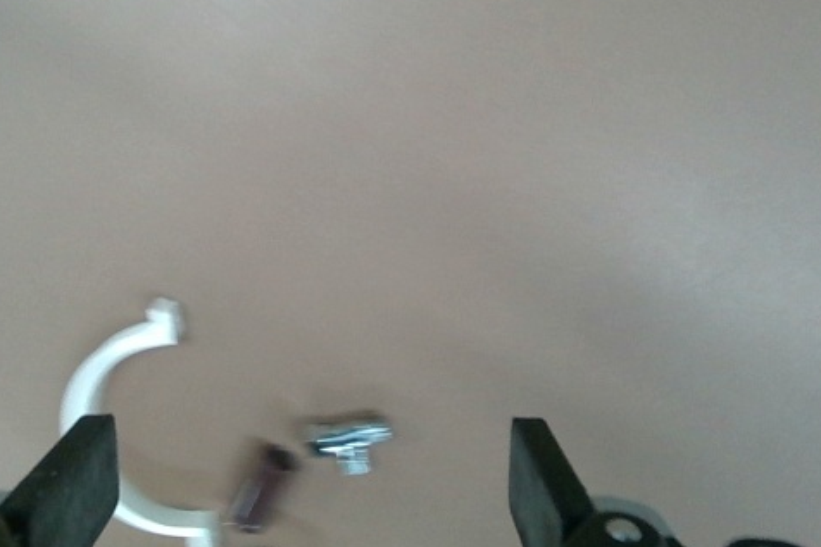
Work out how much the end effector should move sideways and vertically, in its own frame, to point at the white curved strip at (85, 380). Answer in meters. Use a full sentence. To center the white curved strip at (85, 380) on the tool axis, the gripper moves 0.190 m to the left and 0.098 m down.
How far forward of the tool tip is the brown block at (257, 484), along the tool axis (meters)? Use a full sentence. For the fingertips to be even with the brown block at (257, 484), the arm must advance 0.310 m.
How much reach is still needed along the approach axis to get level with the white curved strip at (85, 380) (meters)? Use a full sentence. In the pointing direction, the distance still to close between the jaws and the white curved strip at (85, 380) is 0.321 m.
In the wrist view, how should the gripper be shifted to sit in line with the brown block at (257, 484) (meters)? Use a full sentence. Lining up the fingers on the brown block at (257, 484) means moving them 0.062 m to the left and 0.172 m down.
